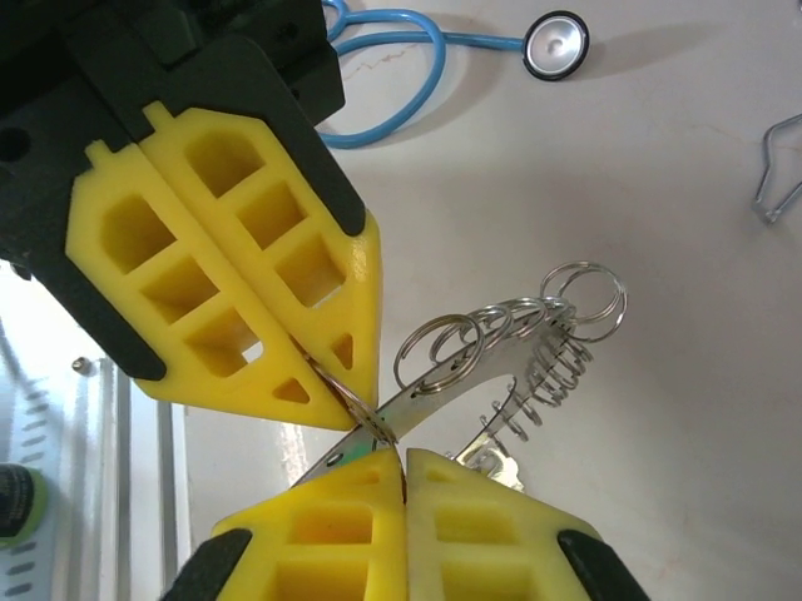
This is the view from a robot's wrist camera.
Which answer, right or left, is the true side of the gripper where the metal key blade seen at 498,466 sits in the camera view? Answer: Right.
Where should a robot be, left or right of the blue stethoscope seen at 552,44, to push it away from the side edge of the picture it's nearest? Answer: Right.
